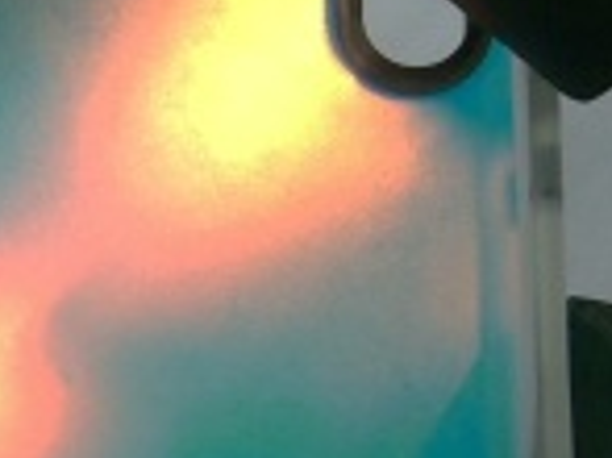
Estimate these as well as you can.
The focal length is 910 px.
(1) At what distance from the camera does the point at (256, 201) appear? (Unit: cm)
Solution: Approx. 9.3 centimetres
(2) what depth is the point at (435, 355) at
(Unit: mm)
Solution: Approx. 92 millimetres
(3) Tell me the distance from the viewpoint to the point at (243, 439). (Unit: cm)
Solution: Approx. 8.8 centimetres
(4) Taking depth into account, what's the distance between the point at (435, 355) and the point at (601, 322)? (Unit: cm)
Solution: Approx. 1.5 centimetres
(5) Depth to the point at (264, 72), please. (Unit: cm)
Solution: Approx. 9.6 centimetres
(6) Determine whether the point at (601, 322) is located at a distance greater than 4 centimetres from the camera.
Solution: Yes
